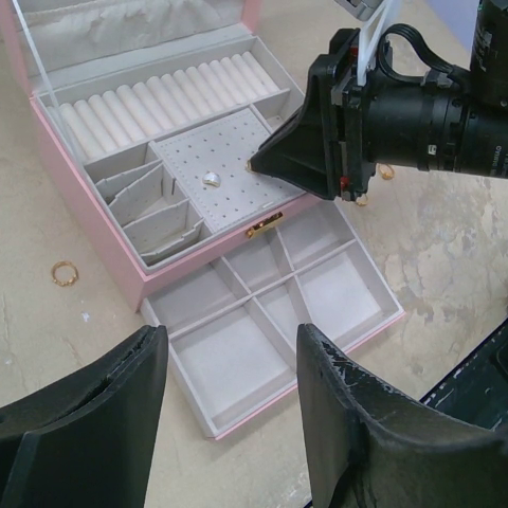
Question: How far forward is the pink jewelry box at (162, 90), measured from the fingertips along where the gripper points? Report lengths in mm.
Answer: I'd say 298mm.

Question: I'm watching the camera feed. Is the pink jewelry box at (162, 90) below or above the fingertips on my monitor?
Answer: The pink jewelry box at (162, 90) appears above the fingertips in the image.

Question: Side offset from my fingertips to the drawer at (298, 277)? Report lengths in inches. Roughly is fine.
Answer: 2in right, approximately.

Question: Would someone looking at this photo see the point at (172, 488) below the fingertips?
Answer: Yes.

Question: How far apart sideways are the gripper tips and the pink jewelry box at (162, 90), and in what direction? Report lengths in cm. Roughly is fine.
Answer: Looks like 7cm left.

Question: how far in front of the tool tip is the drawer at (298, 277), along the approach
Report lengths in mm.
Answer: Close to 202mm.

